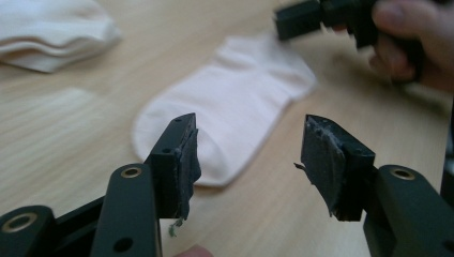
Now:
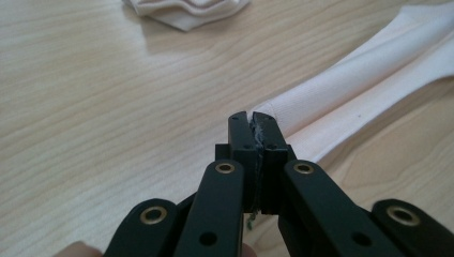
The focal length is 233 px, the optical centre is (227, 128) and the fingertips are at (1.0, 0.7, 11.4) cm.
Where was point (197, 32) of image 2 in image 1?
[63, 72]
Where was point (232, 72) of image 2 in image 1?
[106, 107]
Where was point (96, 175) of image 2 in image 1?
out of view
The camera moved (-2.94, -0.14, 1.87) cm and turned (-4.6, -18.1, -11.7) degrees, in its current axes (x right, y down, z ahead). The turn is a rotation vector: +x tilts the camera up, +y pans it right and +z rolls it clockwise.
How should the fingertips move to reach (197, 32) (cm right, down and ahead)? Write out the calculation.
Match in image 1: (63, 72)
Lens distortion: small
With the camera's turn undone = (63, 72) rotated by (4.6, 18.1, 11.7) degrees = (167, 39)
Shift in x = 167 - 197 = -30 px
Pixels from centre = 167 - 227 = -60 px
Depth = (focal length · move right - pixels from centre · move ahead) / shift = (233 · (-2.94) - (-60) · 1.87) / (-30) = (-685.02 - (-112.2)) / (-30) = -572.82 / (-30) = 19.1 cm
Right of the camera = (x - centre x) · depth / focal length = (197 - 227) · 19.1 / 233 = -2.5 cm
Down from the camera = (y - centre y) · depth / focal length = (32 - 128) · 19.1 / 233 = -7.9 cm
Offset = (right, down, depth) - fingertips = (-2.5, -7.9, 19.1) - (1.0, 0.7, 11.4) = (-3.5, -8.6, 7.7) cm
Between the fingers? no
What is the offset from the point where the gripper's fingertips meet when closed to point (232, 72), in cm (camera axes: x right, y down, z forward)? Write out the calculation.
Match in image 1: (106, 107)
Lens distortion: small
With the camera's turn undone = (106, 107) rotated by (4.6, 18.1, 11.7) degrees = (195, 76)
Shift in x = 195 - 232 = -37 px
Pixels from centre = 195 - 227 = -32 px
Depth = (focal length · move right - pixels from centre · move ahead) / shift = (233 · (-2.94) - (-32) · 1.87) / (-37) = (-685.02 - (-59.84)) / (-37) = -625.18 / (-37) = 16.9 cm
Right of the camera = (x - centre x) · depth / focal length = (232 - 227) · 16.9 / 233 = 0.4 cm
Down from the camera = (y - centre y) · depth / focal length = (72 - 128) · 16.9 / 233 = -4.1 cm
Offset = (right, down, depth) - fingertips = (0.4, -4.1, 16.9) - (1.0, 0.7, 11.4) = (-0.6, -4.8, 5.5) cm
Between the fingers? no
